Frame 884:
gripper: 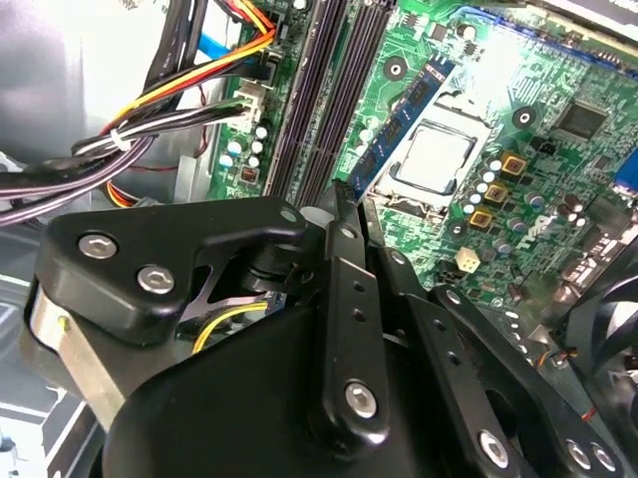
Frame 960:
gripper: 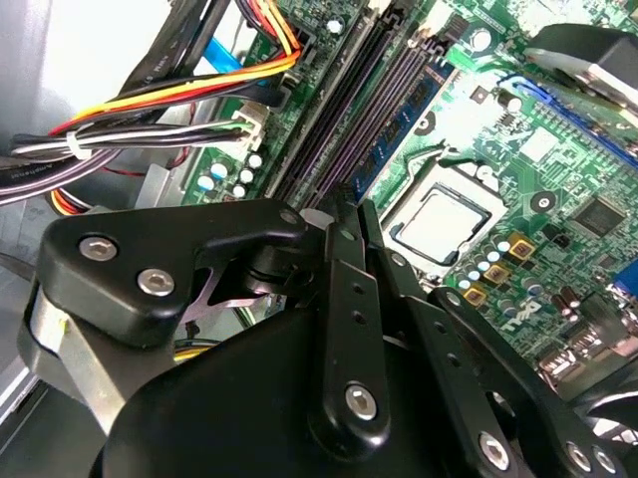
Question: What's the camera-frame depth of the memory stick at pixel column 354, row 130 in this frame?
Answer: 6.9 inches.

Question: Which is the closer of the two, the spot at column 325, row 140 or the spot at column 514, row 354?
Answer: The spot at column 514, row 354.

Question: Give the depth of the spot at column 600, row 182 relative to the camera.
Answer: 7.4 inches.

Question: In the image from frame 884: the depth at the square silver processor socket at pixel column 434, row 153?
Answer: 8.6 inches.

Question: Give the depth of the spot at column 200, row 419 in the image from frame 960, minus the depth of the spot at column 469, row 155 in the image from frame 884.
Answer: -6.3 inches.

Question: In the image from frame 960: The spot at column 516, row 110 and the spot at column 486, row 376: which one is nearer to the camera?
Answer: The spot at column 486, row 376.

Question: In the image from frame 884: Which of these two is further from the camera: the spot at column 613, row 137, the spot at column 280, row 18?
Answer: The spot at column 613, row 137.

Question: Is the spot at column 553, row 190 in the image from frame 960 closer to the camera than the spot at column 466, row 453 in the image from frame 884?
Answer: No.

